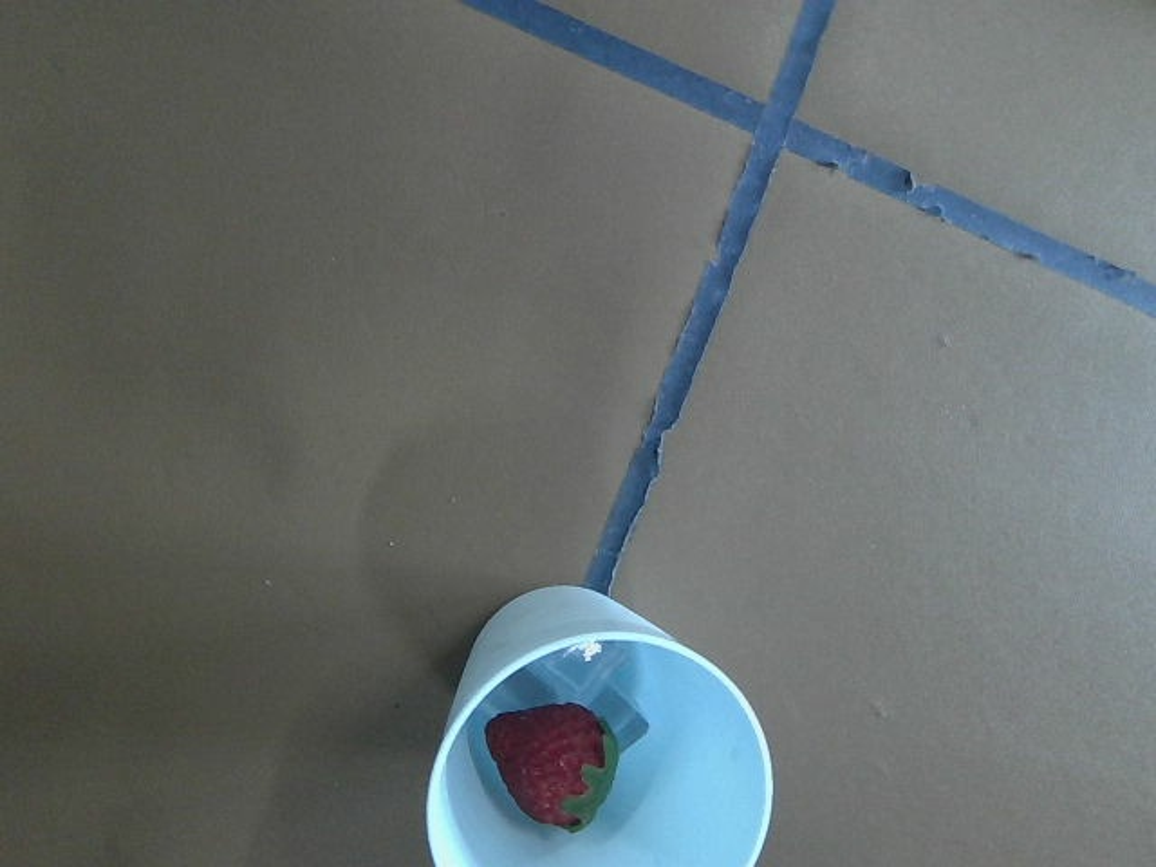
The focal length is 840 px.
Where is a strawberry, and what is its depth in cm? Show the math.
Pixel: (555, 754)
Endpoints: (533, 708), (589, 821)
Span in pixels = √((589 − 533)² + (821 − 708)²) = 126 px
Physical span ≈ 3.4 cm
Depth = focal length × physical span / span in pixels = 840 × 3.4 / 126 = 22.7 cm
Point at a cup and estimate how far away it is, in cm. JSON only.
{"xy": [689, 804], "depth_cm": 21.9}
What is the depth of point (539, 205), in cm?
25.4
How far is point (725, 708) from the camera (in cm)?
20.6
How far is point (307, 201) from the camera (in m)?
0.245
